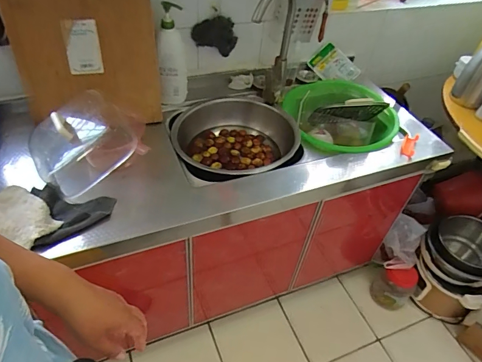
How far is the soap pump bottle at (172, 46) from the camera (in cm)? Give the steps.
Endpoints: (167, 1), (175, 104)
Real size ≈ 30.1 cm
Size in the image = √((175 - 167)² + (104 - 1)²) = 103 px
Focal length ≈ 370 px
Distance = focal length · real size / size in the image = 370 · 30.1 / 103 = 108.1 cm
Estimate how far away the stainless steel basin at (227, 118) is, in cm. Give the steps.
Endpoints: (170, 134), (300, 134)
Real size ≈ 39.8 cm
Size in the image = 300 - 170 = 130 px
Distance = focal length · real size / size in the image = 370 · 39.8 / 130 = 113.3 cm
